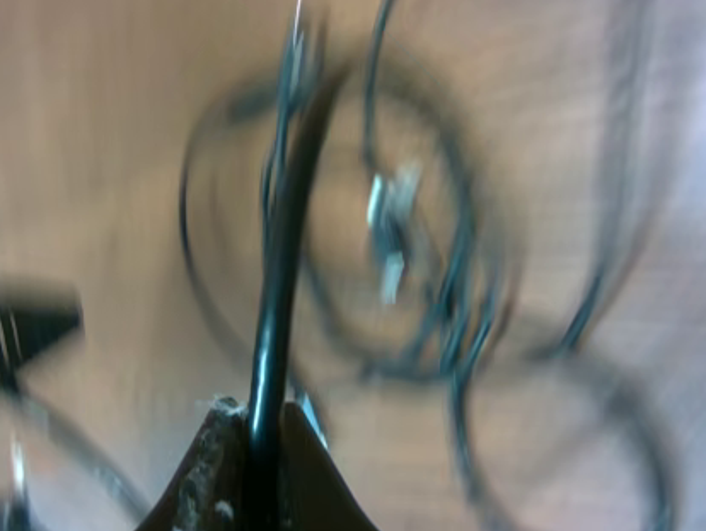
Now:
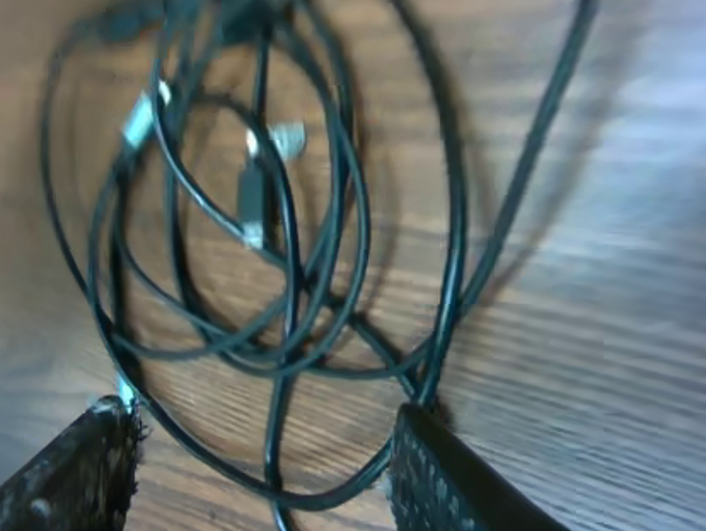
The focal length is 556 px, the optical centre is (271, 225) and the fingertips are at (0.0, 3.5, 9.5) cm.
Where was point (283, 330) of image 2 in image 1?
[442, 340]
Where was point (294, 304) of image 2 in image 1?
[445, 315]
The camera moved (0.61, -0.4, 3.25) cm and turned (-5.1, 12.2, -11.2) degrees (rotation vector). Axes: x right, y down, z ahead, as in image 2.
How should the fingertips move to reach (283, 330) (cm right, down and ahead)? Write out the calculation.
Match in image 1: (442, 340)
Lens distortion: small
With the camera's turn undone = (442, 340) rotated by (5.1, -12.2, 11.2) degrees = (298, 304)
Parallax in y = 304 − 330 = -26 px
Pixels from centre = 304 − 225 = 79 px
Depth = (focal length × move down − pixels from centre × move ahead) ÷ parallax = (556 × (-0.4) − 79 × 3.25) ÷ (-26) = (-222.4 − 256.75) ÷ (-26) = -479.15 ÷ (-26) = 18.4 cm
Right of the camera = (x − centre x) × depth ÷ focal length = (283 − 271) × 18.4 ÷ 556 = 0.4 cm
Down from the camera = (y − centre y) × depth ÷ focal length = (330 − 225) × 18.4 ÷ 556 = 3.5 cm
Offset = (right, down, depth) − fingertips = (0.4, 3.5, 18.4) − (0.0, 3.5, 9.5) = (0.4, 0.0, 8.9) cm
Is that point where the fingertips would close? no
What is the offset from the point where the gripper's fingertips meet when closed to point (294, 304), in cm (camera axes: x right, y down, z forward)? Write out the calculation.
Match in image 1: (445, 315)
Lens distortion: small
With the camera's turn undone = (445, 315) rotated by (5.1, -12.2, 11.2) degrees = (306, 282)
Parallax in y = 282 − 304 = -22 px
Pixels from centre = 282 − 225 = 57 px
Depth = (focal length × move down − pixels from centre × move ahead) ÷ parallax = (556 × (-0.4) − 57 × 3.25) ÷ (-22) = (-222.4 − 185.25) ÷ (-22) = -407.65 ÷ (-22) = 18.5 cm
Right of the camera = (x − centre x) × depth ÷ focal length = (294 − 271) × 18.5 ÷ 556 = 0.8 cm
Down from the camera = (y − centre y) × depth ÷ focal length = (304 − 225) × 18.5 ÷ 556 = 2.6 cm
Offset = (right, down, depth) − fingertips = (0.8, 2.6, 18.5) − (0.0, 3.5, 9.5) = (0.8, -0.9, 9.0) cm
Is that point where the fingertips would close? no
